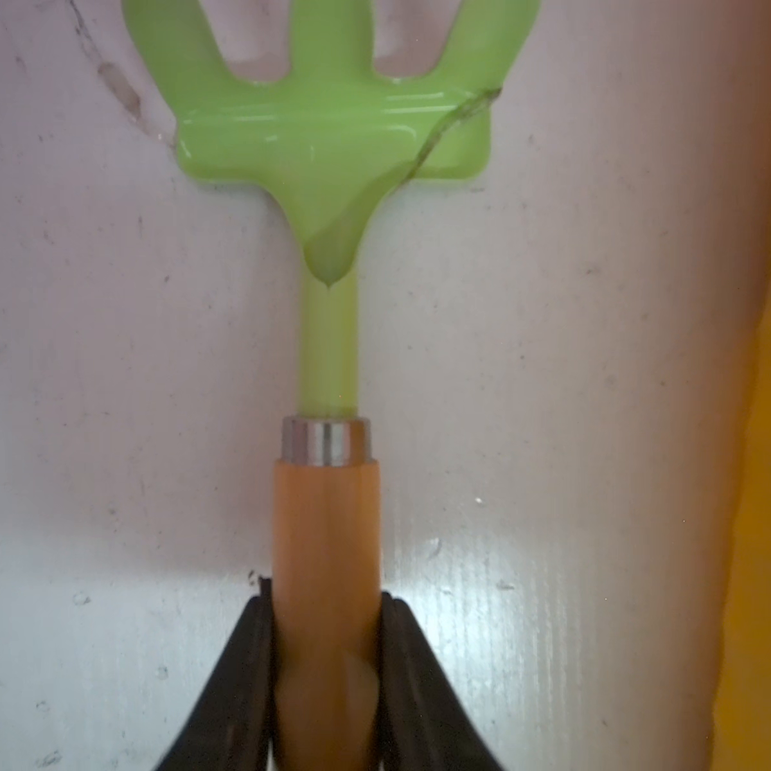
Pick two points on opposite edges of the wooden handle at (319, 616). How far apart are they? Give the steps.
True size ≈ 2.0 cm
Edges: (274, 616), (378, 616)
Apparent size = 378 − 274 = 104 px
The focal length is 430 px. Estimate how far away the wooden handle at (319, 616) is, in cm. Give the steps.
Depth = focal length × true size / apparent size = 430 × 2.0 / 104 = 8.3 cm
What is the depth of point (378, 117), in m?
0.091
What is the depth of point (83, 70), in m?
0.104
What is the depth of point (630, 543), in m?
0.109
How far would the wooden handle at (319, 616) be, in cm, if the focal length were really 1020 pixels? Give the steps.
Depth = focal length × true size / apparent size = 1020 × 2.0 / 104 = 19.6 cm
